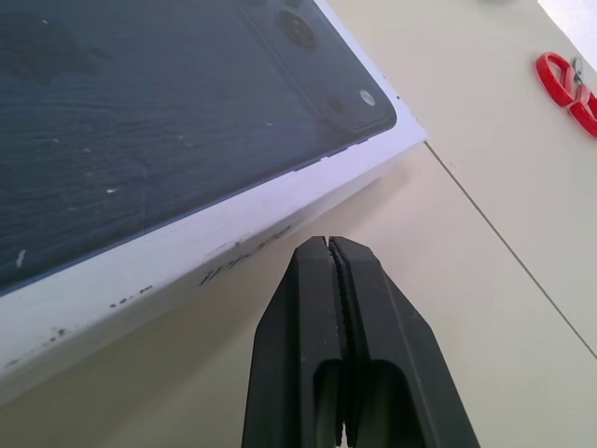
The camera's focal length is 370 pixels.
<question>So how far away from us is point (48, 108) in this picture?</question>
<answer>The depth is 7.6 centimetres.</answer>
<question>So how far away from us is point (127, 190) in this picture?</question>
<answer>The depth is 7.6 centimetres.</answer>
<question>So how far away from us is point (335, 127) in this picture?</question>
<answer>The depth is 12.3 centimetres.</answer>
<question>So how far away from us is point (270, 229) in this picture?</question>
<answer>The depth is 9.3 centimetres.</answer>
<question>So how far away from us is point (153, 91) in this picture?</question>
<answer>The depth is 9.0 centimetres.</answer>
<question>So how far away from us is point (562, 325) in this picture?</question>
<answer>The depth is 20.4 centimetres.</answer>
